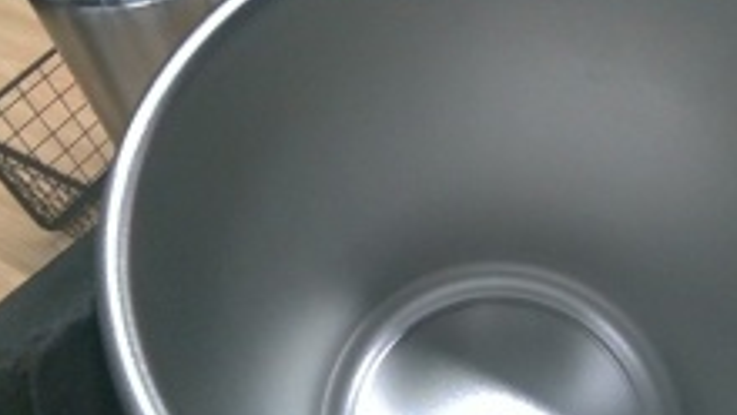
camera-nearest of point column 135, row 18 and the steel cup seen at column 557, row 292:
the steel cup seen at column 557, row 292
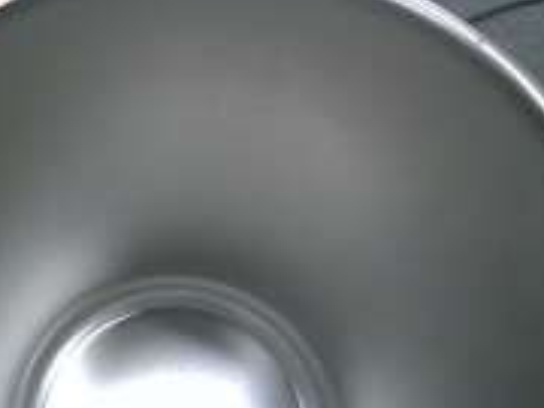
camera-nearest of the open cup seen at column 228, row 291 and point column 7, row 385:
point column 7, row 385
